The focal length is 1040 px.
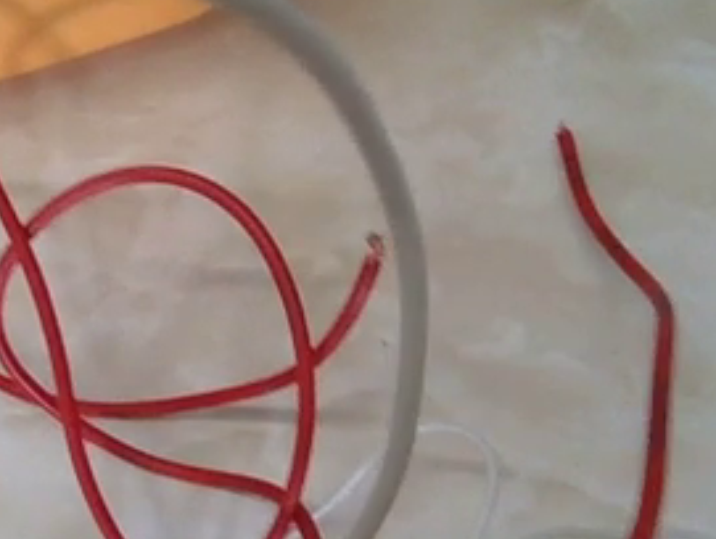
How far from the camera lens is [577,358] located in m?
0.210

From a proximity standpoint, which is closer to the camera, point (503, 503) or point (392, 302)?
point (503, 503)

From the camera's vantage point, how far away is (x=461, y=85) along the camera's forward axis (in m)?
0.243

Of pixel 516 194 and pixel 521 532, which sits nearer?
pixel 521 532

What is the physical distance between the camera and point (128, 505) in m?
0.206

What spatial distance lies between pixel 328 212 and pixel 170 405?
0.181ft

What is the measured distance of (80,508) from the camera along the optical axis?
20.7 centimetres

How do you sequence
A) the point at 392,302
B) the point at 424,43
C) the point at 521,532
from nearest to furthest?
1. the point at 521,532
2. the point at 392,302
3. the point at 424,43

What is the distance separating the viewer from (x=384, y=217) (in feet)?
0.753

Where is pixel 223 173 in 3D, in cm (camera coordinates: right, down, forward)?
(-3.1, -2.2, 24.1)

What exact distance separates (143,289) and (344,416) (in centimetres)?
5.5

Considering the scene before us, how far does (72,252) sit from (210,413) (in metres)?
0.054

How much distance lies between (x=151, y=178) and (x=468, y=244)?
0.244ft

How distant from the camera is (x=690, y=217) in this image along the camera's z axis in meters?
0.221

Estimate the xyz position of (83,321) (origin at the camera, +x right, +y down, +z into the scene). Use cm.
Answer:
(-6.1, 1.2, 22.7)

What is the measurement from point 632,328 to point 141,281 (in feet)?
0.337

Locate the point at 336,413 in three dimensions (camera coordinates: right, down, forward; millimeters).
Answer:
(-5, 29, 210)

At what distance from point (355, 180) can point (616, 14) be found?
0.230ft

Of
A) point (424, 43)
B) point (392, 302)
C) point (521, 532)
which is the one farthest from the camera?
point (424, 43)

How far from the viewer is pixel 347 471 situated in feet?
0.671

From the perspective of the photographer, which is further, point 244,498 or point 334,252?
point 334,252

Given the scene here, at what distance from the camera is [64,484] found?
210 millimetres

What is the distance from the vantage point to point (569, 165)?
229 millimetres
